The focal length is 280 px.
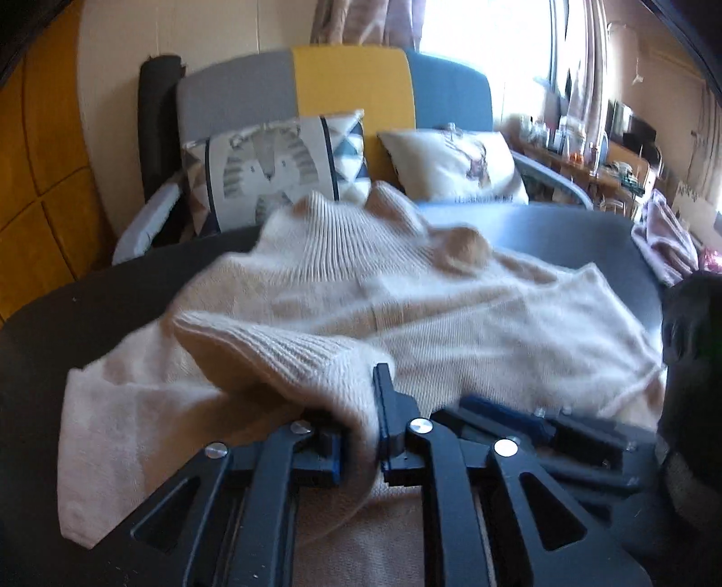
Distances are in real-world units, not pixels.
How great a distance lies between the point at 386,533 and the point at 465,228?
0.265 meters

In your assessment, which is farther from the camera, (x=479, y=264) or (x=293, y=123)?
(x=293, y=123)

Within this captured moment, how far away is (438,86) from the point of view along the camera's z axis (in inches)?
27.92

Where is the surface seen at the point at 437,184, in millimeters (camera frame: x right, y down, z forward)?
(226, -328, 699)

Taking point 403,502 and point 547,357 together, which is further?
point 547,357

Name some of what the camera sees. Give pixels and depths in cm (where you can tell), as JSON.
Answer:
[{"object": "black round table", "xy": [41, 343]}, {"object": "beige knitted sweater", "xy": [451, 316], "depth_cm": 19.9}, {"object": "mauve garment", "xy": [663, 244]}]

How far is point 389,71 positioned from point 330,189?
0.477 metres

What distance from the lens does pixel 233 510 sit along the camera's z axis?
5.4cm

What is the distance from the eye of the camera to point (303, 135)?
61.7cm

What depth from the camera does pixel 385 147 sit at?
0.748 meters

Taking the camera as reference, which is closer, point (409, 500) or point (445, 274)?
point (409, 500)

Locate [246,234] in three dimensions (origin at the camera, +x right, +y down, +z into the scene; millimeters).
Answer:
(-140, -87, 327)

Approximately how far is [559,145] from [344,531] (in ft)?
5.140

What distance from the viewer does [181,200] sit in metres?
0.648

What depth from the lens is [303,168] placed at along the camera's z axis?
638 mm

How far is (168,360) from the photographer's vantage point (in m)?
0.181

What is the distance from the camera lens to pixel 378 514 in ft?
0.368

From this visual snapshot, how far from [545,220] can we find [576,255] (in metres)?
0.104
